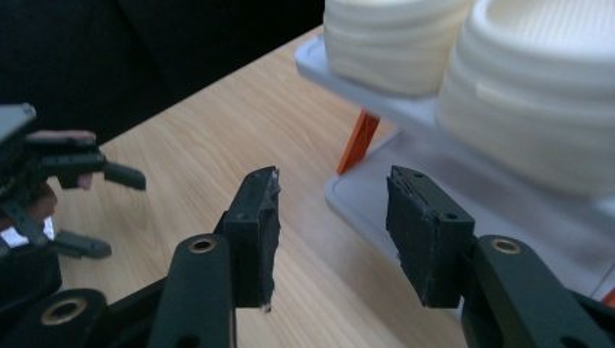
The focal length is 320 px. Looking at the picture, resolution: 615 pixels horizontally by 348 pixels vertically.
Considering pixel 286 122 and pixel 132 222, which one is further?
pixel 286 122

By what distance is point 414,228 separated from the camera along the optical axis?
0.274ft

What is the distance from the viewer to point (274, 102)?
1.619 feet

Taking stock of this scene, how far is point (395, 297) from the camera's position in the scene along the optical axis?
0.272 m

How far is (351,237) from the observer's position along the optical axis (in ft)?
1.043

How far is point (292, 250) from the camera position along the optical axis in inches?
12.63

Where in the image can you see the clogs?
(537, 93)

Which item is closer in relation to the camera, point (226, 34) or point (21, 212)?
point (21, 212)

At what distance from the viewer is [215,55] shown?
1.260 meters

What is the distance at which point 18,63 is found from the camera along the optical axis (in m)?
0.888

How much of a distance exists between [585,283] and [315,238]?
224 mm

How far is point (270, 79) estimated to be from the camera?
540 millimetres

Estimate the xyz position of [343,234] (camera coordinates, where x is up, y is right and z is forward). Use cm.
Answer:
(-6.2, 3.7, 32.2)

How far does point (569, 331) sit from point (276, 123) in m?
0.429

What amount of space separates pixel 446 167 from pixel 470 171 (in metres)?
0.025

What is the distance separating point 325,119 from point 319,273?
0.732ft

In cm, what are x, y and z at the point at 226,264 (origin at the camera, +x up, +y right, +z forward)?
(-1.8, -1.6, 6.2)

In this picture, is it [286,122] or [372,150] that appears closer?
[372,150]
